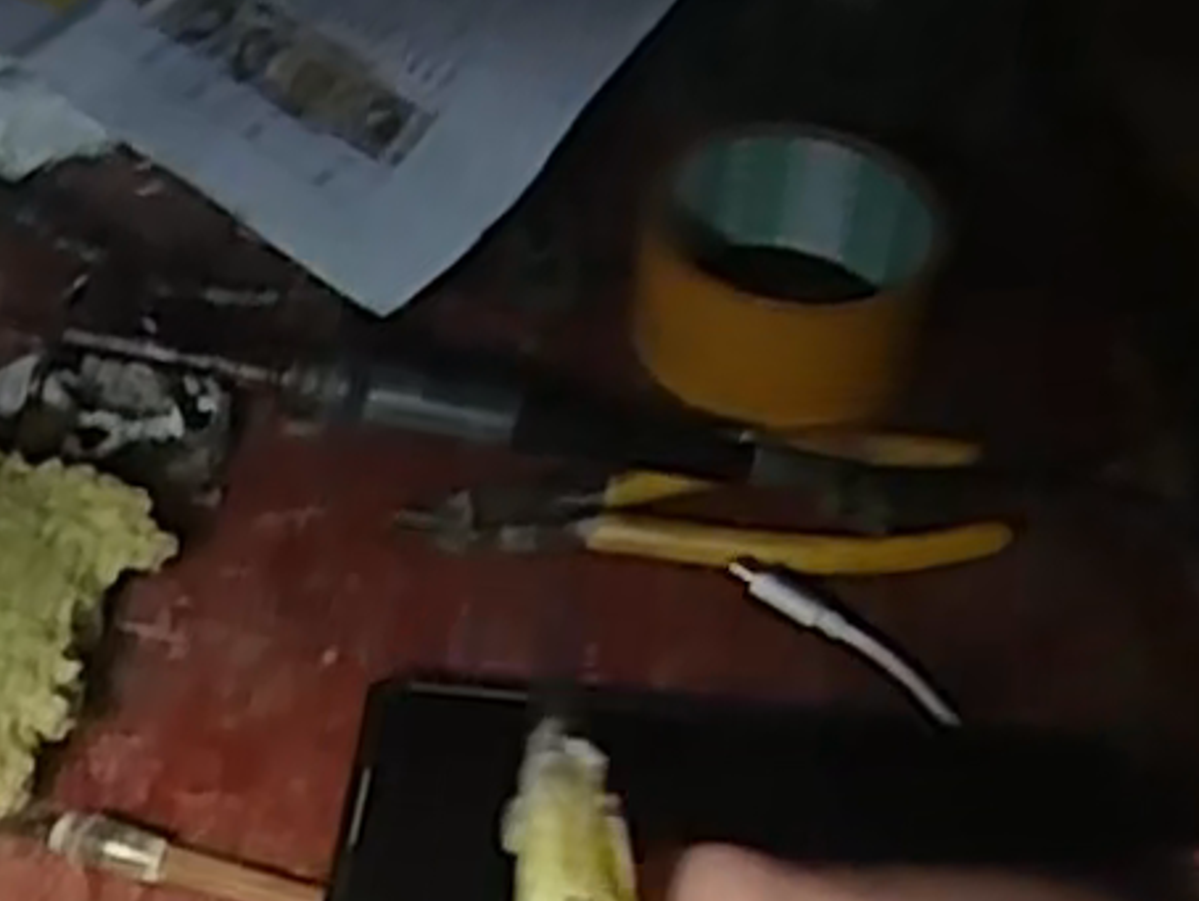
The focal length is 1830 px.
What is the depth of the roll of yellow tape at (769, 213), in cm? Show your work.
Edge pixels: (633, 269), (937, 269)
Actual size across the line of sight ≈ 8.7 cm
Apparent size = 937 - 633 = 304 px
Depth = focal length * actual size / apparent size = 1830 * 8.7 / 304 = 52.4 cm
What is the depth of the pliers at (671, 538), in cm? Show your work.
Edge pixels: (445, 499), (1002, 550)
Actual size across the line of sight ≈ 14.5 cm
Apparent size = sqrt((1002 - 445)^2 + (550 - 499)^2) = 559 px
Depth = focal length * actual size / apparent size = 1830 * 14.5 / 559 = 47.5 cm
